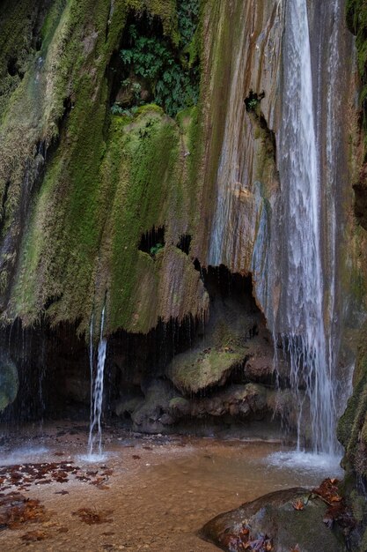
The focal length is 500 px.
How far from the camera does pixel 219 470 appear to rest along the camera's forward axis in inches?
244

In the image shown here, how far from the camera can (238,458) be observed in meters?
6.93

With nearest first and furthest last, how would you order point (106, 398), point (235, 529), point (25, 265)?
1. point (235, 529)
2. point (25, 265)
3. point (106, 398)

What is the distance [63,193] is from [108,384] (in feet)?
11.9

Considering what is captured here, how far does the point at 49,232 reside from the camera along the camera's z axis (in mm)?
7906

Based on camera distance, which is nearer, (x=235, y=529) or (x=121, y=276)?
(x=235, y=529)

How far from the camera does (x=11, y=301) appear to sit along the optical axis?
749 cm

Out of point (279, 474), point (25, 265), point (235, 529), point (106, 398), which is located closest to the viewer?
point (235, 529)

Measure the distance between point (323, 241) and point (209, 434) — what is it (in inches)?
146

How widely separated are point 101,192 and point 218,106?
2.68 m

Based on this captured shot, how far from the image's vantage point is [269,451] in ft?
24.2

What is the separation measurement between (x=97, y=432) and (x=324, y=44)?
25.1ft

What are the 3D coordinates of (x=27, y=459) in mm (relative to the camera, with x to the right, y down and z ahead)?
(-2114, 2490, 6742)

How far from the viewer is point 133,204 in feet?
28.2

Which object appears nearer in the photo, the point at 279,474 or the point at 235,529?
the point at 235,529

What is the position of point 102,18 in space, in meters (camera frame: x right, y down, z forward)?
(-1.48, -4.70, 9.11)

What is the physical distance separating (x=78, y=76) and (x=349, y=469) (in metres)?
7.50

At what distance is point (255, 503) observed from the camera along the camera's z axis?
14.3ft

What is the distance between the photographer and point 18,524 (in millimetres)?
4430

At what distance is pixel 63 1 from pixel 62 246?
4871 mm

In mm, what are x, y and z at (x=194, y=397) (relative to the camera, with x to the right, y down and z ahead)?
(175, 2007, 8242)

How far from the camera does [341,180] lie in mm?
7645

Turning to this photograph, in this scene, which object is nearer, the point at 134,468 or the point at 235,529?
the point at 235,529
